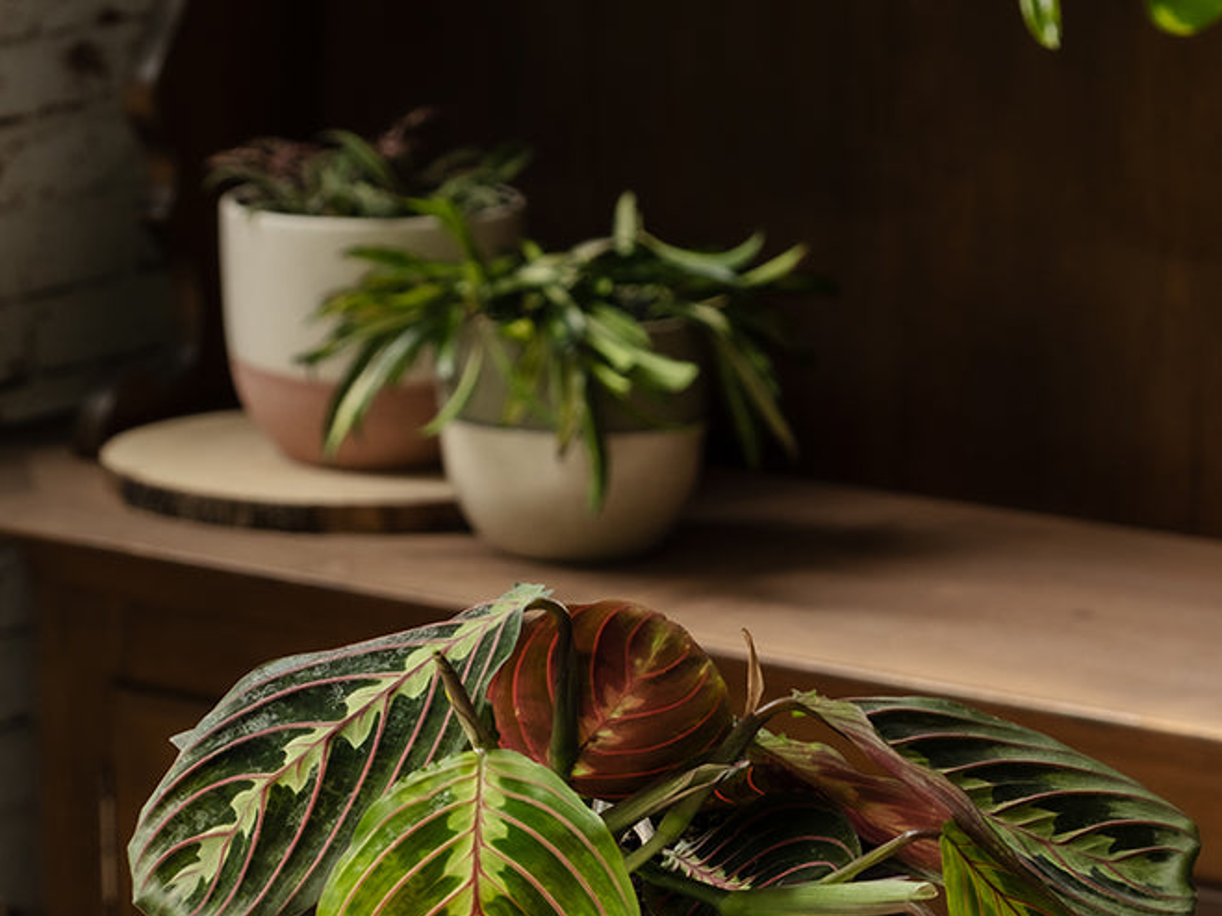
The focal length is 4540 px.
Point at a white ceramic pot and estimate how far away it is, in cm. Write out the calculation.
Pixel: (293, 327)
Edges: (312, 219), (342, 464)
Size in the image = sqrt((342 - 312)^2 + (464 - 219)^2) = 247 px
Real size: about 12.3 cm
Distance = focal length * real size / size in the image = 4540 * 12.3 / 247 = 226.1 cm
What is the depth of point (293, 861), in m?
1.181
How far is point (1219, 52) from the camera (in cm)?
220.4
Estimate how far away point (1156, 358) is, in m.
2.277
